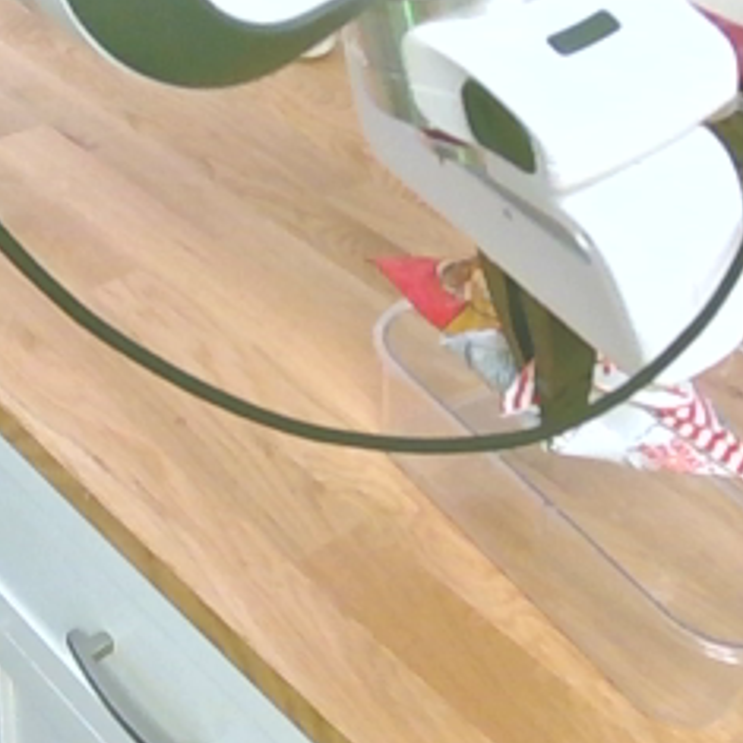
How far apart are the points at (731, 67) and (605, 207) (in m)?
0.05
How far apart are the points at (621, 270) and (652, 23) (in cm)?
6.9
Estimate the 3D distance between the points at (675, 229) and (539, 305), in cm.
10.8
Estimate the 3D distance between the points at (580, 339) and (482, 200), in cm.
7.6
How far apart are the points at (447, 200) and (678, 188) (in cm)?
13.1
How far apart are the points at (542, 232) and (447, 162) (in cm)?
6.2
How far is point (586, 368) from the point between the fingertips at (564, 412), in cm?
3.4
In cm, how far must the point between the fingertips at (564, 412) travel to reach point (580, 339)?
5.3
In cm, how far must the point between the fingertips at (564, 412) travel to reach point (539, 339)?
5.9
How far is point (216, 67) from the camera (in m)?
0.30
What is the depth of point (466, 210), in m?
0.45
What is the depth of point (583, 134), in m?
0.33
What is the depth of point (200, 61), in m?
0.30
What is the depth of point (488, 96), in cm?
34.7
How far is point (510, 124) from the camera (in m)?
0.34
